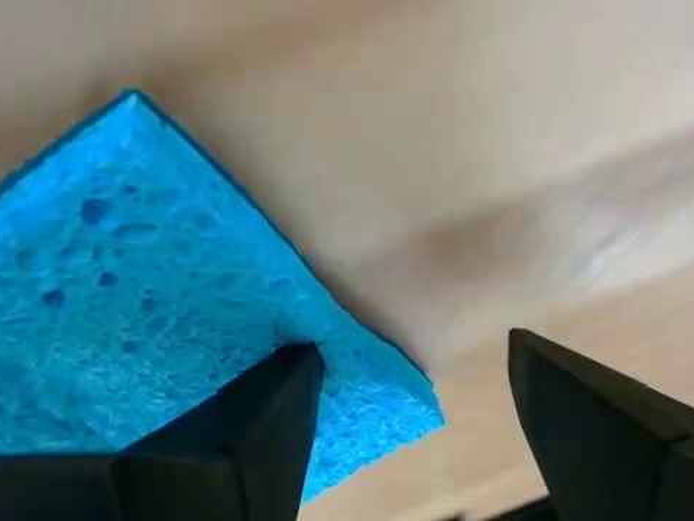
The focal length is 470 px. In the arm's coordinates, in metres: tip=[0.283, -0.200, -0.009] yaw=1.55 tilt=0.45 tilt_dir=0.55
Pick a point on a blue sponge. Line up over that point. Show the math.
Blue sponge: at (112, 287)
Where the gripper would land: (404, 336)
Error right in the picture: about -0.054 m
Error up in the picture: about 0.033 m
Picture right, in the arm's axes = (cos(yaw), sin(yaw)) = (cos(1.55), sin(1.55)) = (0.021, 1.000)
Picture up, in the arm's axes = (-sin(yaw), cos(yaw)) = (-1.000, 0.021)
Move = error right * picture right + error up * picture up = -0.054 * (0.021, 1.000) + 0.033 * (-1.000, 0.021) = (-0.034, -0.053) m
Target = tip + move = (0.283, -0.200) + (-0.034, -0.053) = (0.249, -0.253) m
Distance to move = sqrt((-0.034)^2 + (-0.053)^2) = 0.063 m
Already lined up (within 0.02 m)? 0.063 >= 0.02, so no
